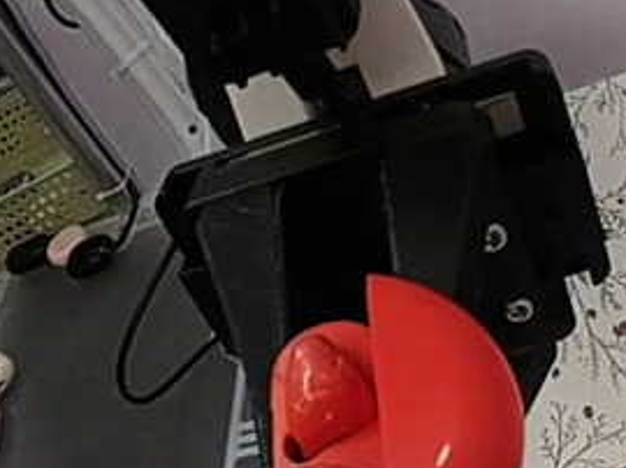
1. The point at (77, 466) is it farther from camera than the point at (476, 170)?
Yes.
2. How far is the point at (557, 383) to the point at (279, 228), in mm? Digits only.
352
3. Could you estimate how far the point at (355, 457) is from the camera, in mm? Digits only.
108
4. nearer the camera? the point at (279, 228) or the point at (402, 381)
point at (402, 381)
